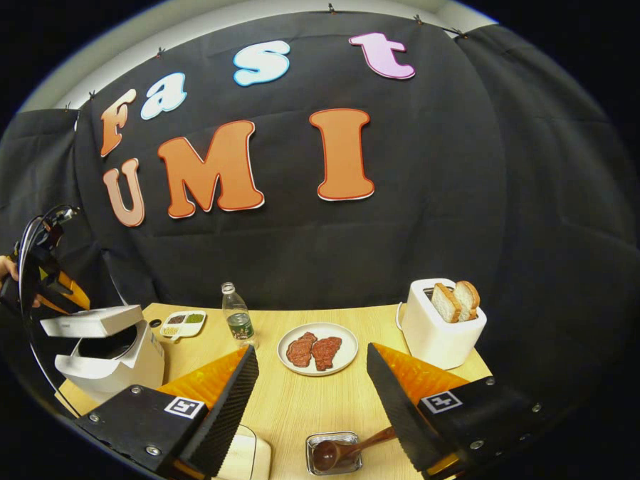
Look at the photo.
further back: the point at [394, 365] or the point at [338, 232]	The point at [338, 232]
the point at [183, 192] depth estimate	62.7 cm
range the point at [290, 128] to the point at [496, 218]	72.2 cm
